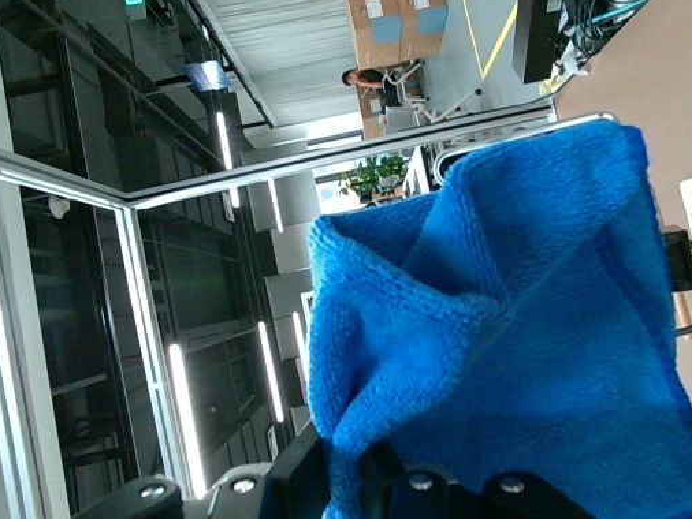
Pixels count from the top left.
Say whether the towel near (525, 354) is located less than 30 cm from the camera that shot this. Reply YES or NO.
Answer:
YES
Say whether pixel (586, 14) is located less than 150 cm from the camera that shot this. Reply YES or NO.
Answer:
YES
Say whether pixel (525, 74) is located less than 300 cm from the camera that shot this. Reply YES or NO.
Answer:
YES
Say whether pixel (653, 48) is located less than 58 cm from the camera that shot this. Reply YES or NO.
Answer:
NO
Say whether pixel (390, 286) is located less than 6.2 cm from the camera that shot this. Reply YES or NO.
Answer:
NO
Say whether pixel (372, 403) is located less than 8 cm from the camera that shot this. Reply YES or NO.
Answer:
NO
